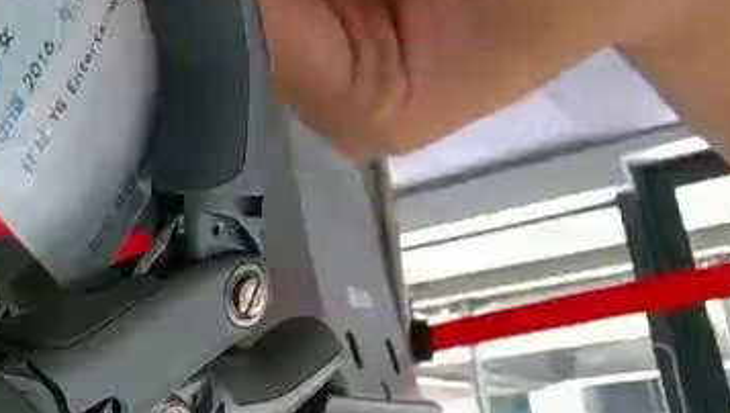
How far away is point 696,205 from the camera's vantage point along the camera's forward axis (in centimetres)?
380.1

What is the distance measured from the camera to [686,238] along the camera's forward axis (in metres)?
3.814

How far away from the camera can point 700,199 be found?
379.8 centimetres

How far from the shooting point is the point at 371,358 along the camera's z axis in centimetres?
128.9

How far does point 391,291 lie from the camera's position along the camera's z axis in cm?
146.8

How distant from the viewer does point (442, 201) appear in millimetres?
3826

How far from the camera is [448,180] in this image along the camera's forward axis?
12.652 feet
